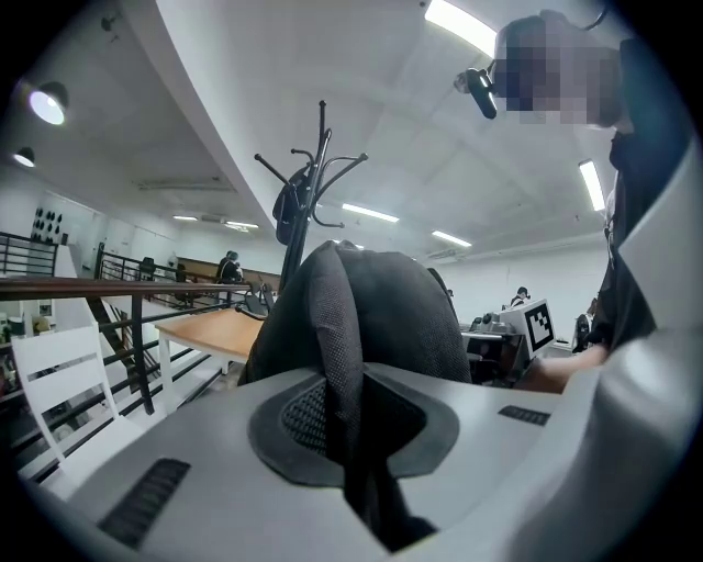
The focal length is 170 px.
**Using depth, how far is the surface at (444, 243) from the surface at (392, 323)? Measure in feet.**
18.9 ft

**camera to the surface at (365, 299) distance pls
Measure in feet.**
0.4 ft

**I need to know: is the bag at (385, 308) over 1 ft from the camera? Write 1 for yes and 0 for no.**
0

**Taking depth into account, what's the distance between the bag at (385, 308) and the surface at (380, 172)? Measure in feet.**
11.3 ft

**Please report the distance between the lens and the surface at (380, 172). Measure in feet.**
9.1 ft

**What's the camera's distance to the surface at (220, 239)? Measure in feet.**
15.2 ft

